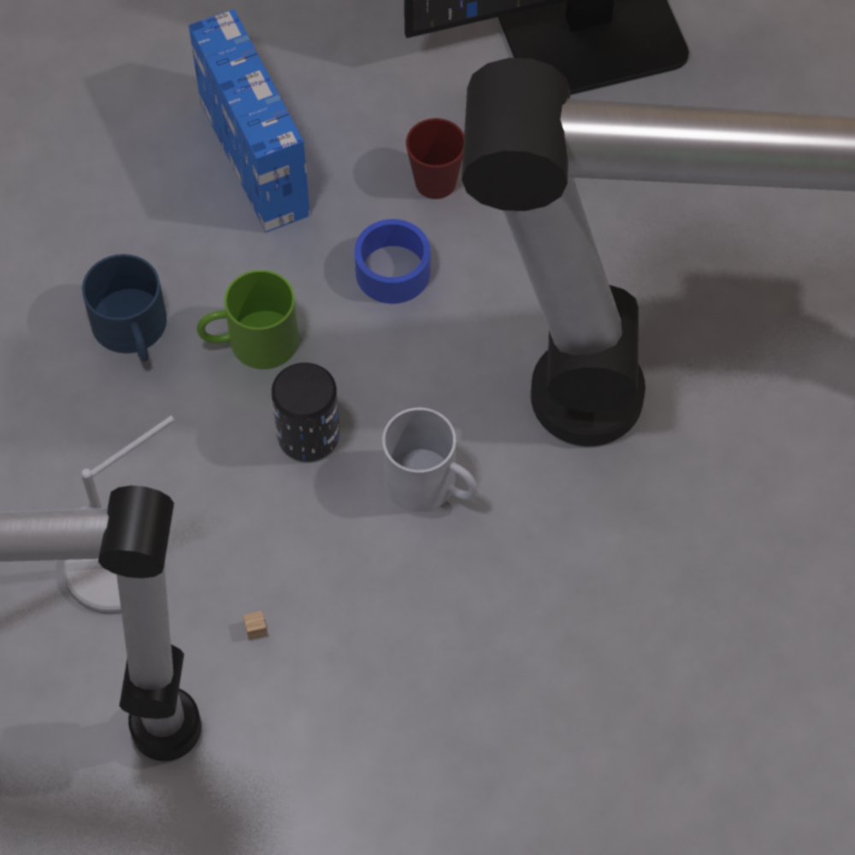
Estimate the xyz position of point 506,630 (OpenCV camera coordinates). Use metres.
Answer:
(0.088, 0.227, 2.413)

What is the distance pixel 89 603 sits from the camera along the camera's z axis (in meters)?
2.415

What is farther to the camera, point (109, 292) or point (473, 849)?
point (109, 292)

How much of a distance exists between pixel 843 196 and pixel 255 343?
76.4 centimetres

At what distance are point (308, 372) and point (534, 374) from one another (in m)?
0.275

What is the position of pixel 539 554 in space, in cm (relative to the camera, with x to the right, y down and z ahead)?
(12.7, 14.5, 245.7)

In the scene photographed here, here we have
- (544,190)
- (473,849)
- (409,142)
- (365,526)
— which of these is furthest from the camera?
(409,142)

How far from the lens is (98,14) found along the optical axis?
9.289 feet

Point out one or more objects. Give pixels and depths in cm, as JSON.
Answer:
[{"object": "block", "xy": [255, 625], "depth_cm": 239.3}, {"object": "cup", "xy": [435, 156], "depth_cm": 269.8}]

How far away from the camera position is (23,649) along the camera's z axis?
240.2cm

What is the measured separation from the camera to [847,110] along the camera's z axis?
9.039 feet

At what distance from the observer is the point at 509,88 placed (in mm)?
2071

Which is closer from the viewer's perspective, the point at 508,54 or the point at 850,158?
the point at 850,158

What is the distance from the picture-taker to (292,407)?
2423mm

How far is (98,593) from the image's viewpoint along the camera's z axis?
2419 mm

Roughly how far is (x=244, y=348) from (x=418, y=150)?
0.350 m

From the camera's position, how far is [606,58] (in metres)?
2.783

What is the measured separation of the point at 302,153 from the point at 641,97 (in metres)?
0.481
